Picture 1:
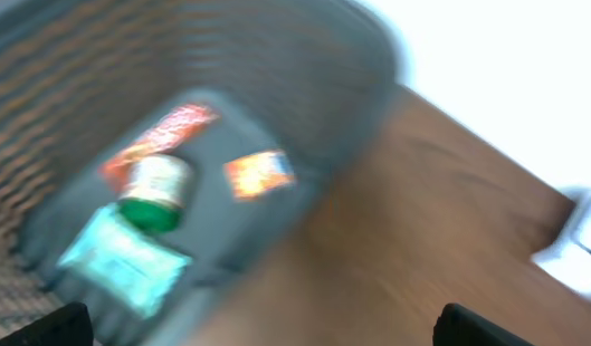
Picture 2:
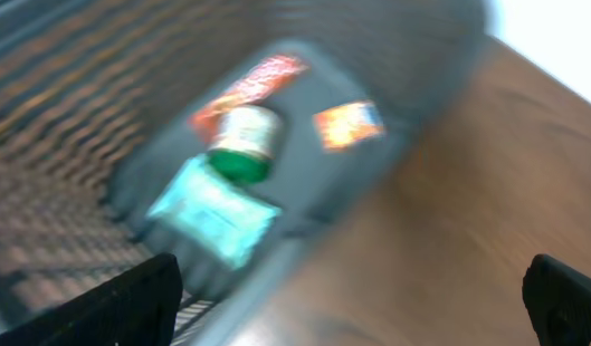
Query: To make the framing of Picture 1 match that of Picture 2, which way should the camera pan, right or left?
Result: left
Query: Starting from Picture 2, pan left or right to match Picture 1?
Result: right
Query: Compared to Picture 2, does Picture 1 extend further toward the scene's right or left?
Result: right
